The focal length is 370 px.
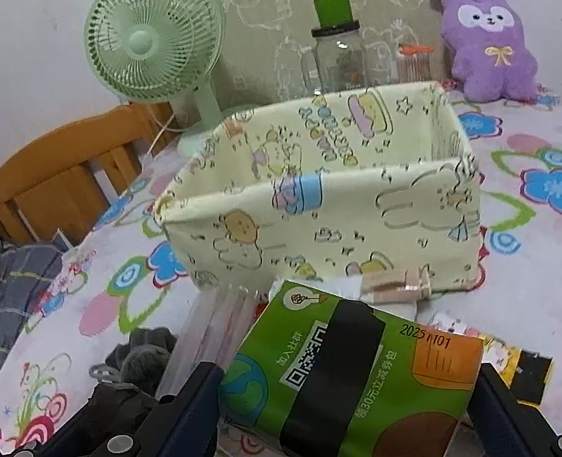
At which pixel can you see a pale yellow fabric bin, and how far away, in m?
[325,214], 0.204 m

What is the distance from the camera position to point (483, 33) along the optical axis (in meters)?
0.440

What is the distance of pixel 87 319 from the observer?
33.6 centimetres

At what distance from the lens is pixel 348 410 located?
0.300 ft

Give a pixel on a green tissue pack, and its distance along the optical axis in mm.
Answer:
(355,389), 95 mm

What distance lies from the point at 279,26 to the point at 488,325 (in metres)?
0.619

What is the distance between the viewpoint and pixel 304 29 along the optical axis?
612 mm

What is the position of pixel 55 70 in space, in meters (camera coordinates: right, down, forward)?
(-0.560, -0.392, 0.725)

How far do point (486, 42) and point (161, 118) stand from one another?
2.029 feet

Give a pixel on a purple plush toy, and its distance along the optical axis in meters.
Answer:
(491,44), 0.436 meters

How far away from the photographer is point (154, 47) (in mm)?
451

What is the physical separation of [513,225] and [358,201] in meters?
0.153

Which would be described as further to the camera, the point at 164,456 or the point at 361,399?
the point at 361,399

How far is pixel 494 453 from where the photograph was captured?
0.072 metres

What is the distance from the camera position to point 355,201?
19.5 centimetres

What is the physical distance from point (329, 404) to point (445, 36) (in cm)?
59.2

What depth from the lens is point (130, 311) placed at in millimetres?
323

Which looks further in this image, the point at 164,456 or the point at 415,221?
the point at 415,221

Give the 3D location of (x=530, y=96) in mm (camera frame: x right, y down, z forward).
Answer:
(360, -212, 440)

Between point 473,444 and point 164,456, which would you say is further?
point 473,444
